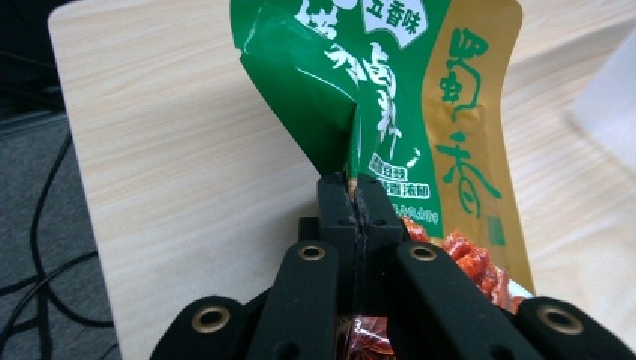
Tell me the distance from the viewpoint to the spot at pixel (629, 221). Answer in meters.
=> 0.194 m
Measured from the camera, is the spot at pixel (339, 108) farther than the spot at pixel (365, 258)? Yes or no?
=> yes
I need to know: is the spot at pixel (27, 263) over 2 m from the camera? Yes or no?
=> no
Find the distance between the spot at pixel (612, 62) and the camera. Answer in meters.
=> 0.207 m
From the camera's viewpoint, is the spot at pixel (305, 245) closer in than the spot at pixel (339, 191)? Yes or no?
=> yes
dist the spot at pixel (305, 245) to the spot at pixel (339, 191) in meters?
=> 0.028 m
How much distance lies between the spot at pixel (339, 108) and the spot at pixel (365, 258), point to point in meters?
=> 0.054 m
